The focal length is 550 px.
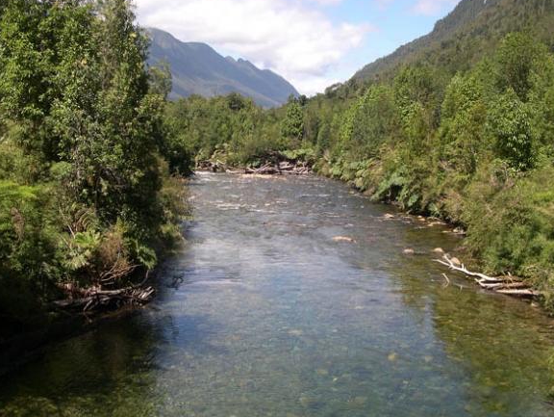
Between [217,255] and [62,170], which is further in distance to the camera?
[217,255]

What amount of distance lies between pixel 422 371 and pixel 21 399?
42.5ft

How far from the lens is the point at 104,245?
75.8 ft

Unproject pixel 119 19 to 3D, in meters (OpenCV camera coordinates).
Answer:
(-9.29, -11.12, 32.41)

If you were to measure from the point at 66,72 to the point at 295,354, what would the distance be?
1625 cm

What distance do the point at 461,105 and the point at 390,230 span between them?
76.2ft

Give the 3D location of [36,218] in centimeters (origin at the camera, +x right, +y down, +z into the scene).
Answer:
(-907, 36, 2052)

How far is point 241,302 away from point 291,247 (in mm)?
13522

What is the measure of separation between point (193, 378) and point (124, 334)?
4.71m

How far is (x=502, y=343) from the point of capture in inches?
837

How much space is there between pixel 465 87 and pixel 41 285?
183 ft

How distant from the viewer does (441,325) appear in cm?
2349

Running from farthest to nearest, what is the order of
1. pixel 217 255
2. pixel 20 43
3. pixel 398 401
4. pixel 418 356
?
pixel 217 255 → pixel 20 43 → pixel 418 356 → pixel 398 401

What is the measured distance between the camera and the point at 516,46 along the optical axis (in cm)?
6619

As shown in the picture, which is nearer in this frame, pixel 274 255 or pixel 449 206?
pixel 274 255

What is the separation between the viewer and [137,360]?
19427 millimetres

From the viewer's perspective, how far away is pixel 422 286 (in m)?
29.0

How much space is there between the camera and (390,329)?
75.1ft

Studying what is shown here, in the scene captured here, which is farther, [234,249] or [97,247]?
[234,249]

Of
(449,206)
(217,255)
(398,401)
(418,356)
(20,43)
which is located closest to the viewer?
(398,401)

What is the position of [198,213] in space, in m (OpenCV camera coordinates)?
(-7.52, 0.47, 52.48)

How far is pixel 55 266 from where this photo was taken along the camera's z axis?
21.0m

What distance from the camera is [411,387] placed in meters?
17.7
